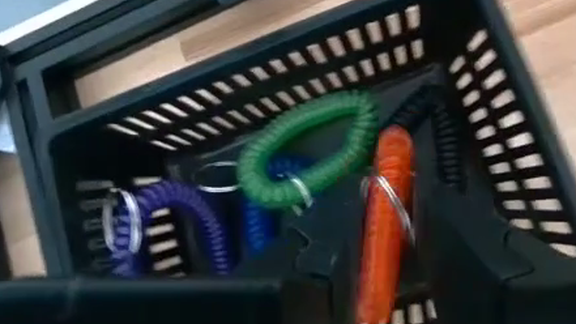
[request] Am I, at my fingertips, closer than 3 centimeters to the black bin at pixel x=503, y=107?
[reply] no
